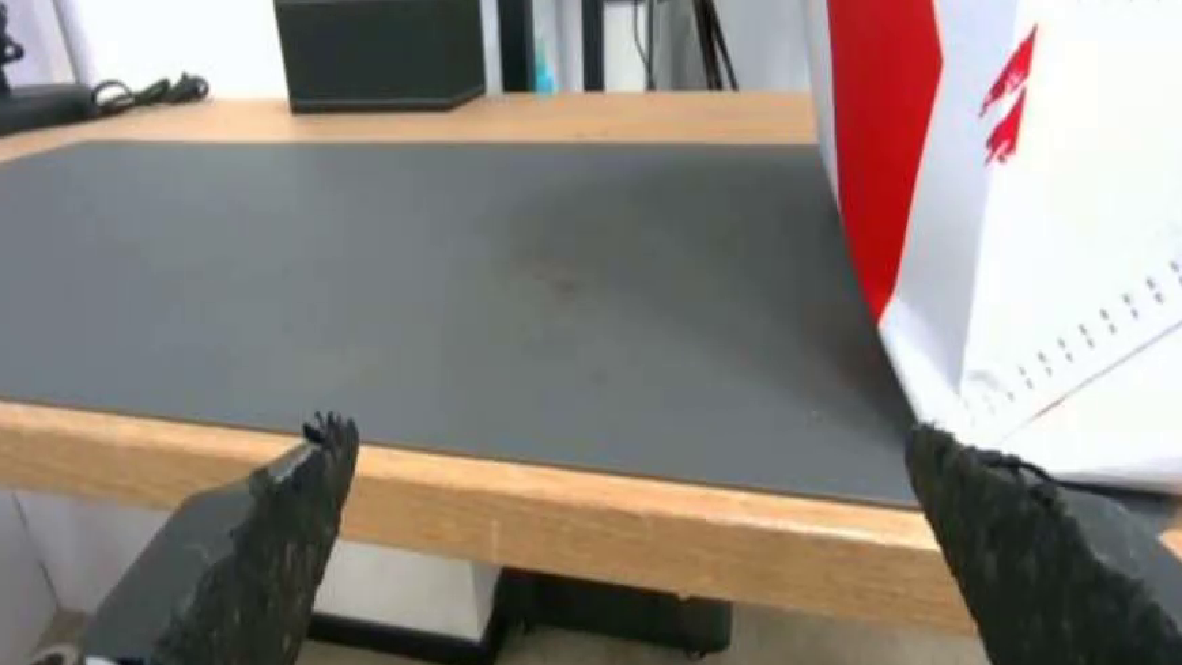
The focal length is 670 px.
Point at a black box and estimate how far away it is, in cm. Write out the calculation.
Position in the image: (365, 46)
Endpoints: (283, 56), (481, 44)
Span in pixels = √((481 - 283)² + (56 - 44)²) = 198 px
Real span ≈ 22.3 cm
Depth = focal length · real span / span in pixels = 670 · 22.3 / 198 = 75.5 cm
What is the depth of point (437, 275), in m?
0.36
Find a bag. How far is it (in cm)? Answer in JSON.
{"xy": [1022, 108], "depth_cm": 18.2}
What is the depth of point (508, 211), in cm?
43.8
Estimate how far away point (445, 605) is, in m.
1.20
